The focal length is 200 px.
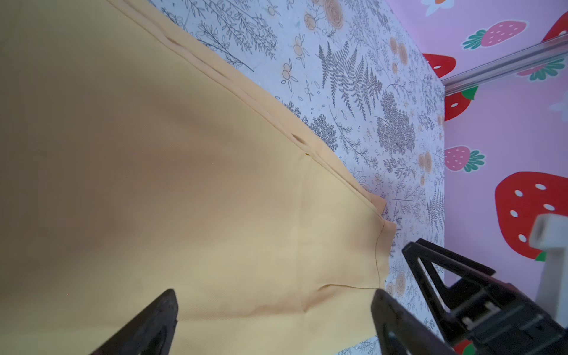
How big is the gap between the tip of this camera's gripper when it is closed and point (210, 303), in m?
0.09

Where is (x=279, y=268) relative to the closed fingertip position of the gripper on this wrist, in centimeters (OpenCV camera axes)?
(0.2, 2.6, 9.6)

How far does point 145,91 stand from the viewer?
0.13m

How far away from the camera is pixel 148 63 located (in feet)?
0.44

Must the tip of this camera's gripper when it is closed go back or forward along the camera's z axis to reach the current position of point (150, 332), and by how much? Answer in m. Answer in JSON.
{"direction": "back", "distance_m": 0.022}

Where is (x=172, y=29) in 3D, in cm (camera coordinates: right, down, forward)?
(-7.6, -10.5, 14.4)

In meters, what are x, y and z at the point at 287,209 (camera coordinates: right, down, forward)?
(0.010, 0.025, 0.199)

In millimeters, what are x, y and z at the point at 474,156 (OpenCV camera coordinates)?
(502, -65, 503)

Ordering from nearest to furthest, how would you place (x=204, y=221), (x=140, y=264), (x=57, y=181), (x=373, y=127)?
1. (x=57, y=181)
2. (x=140, y=264)
3. (x=204, y=221)
4. (x=373, y=127)

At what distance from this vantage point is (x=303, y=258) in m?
0.21

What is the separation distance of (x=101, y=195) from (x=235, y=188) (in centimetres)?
8.5

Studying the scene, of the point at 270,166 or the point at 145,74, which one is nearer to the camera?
the point at 145,74

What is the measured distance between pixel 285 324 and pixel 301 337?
0.089 feet

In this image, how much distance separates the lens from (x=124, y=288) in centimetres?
12.3

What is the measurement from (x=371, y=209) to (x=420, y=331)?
0.23m

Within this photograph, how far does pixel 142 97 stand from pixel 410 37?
0.50 m

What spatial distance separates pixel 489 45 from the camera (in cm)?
45.7

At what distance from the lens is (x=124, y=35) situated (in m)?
0.13

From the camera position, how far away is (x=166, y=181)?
139mm

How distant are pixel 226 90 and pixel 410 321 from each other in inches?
7.00

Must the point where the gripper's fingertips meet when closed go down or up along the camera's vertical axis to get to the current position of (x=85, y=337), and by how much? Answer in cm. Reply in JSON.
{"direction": "down", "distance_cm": 3.2}

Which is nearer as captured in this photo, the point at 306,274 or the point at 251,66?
the point at 251,66

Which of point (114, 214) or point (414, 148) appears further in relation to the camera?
point (414, 148)

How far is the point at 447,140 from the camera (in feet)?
1.81

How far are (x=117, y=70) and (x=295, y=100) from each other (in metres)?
0.15

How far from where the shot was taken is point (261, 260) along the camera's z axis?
18.0cm

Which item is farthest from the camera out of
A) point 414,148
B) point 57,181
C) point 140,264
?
point 414,148
